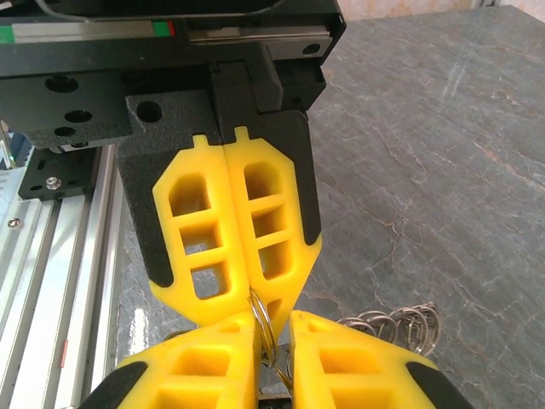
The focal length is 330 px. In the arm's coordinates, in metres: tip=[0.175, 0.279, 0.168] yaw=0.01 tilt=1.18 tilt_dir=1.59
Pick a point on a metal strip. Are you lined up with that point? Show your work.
Metal strip: pixel (38, 375)
Where the gripper would land if lowered straight down: (277, 331)
Gap right in the image ~ -0.166 m
Gap up in the image ~ 0.026 m, after correcting for the viewing angle (in raw pixels, the point is below the landing spot)
Image right, in the arm's axes = (cos(yaw), sin(yaw)) = (cos(0.01), sin(0.01)) = (1.000, 0.010)
Image up, in the arm's axes = (-sin(yaw), cos(yaw)) = (-0.010, 1.000)
Move = gap right * image right + gap up * image up = -0.166 * (1.000, 0.010) + 0.026 * (-0.010, 1.000) = (-0.166, 0.024) m
New position = tip + move = (0.175, 0.279) + (-0.166, 0.024) = (0.009, 0.303) m
Length of the move = sqrt((-0.166)**2 + 0.024**2) = 0.168 m
Lined up (within 0.02 m)? 0.168 >= 0.02, so no
